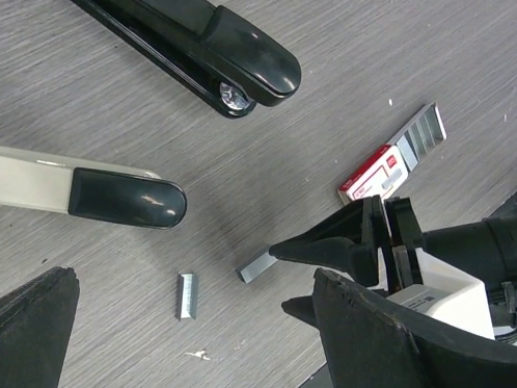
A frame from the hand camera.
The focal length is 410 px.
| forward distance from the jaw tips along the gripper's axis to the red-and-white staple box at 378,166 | 18.7cm. |
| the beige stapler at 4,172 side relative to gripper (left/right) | Left. |
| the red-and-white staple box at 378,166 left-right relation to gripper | Right. |
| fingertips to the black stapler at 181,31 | 14.2cm. |
